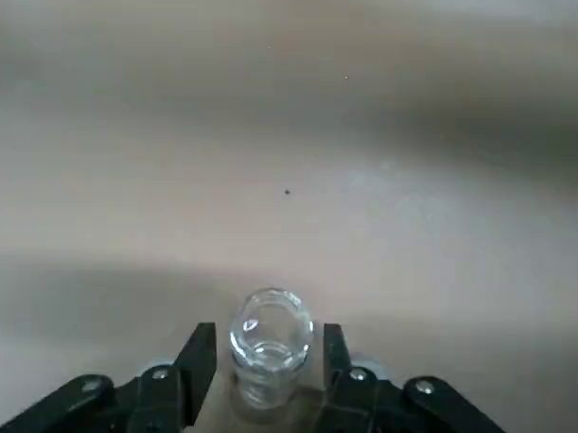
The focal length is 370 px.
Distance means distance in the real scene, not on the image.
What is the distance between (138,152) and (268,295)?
0.143 m

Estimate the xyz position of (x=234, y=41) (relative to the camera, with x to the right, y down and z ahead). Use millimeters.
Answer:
(-45, -143, 300)

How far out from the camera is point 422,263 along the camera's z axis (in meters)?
0.197

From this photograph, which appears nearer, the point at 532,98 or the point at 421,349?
the point at 421,349

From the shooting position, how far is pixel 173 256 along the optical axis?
7.55 inches

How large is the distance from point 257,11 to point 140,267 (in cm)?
25.5

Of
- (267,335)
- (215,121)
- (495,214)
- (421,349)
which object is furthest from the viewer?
(215,121)

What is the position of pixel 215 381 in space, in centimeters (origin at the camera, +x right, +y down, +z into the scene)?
(-3.2, 7.2, 16.0)

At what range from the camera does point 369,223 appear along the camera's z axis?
0.686ft

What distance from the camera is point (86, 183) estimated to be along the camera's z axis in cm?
21.4

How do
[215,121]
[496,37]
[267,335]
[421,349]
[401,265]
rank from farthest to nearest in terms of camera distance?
[496,37]
[215,121]
[401,265]
[421,349]
[267,335]

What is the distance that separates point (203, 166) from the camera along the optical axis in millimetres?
226

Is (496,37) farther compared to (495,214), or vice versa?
(496,37)

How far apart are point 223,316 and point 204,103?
153 mm

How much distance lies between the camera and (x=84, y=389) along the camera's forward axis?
98 mm

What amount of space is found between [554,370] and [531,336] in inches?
0.66

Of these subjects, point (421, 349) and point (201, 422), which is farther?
point (421, 349)

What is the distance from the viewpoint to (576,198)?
0.746 feet

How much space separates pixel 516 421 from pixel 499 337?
1.43 inches

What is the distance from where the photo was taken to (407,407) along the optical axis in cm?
9.7

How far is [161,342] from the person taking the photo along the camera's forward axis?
16.8 cm

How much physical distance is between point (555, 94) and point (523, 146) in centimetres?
7.5

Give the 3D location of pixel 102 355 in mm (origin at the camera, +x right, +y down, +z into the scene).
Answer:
(-84, 63, 163)
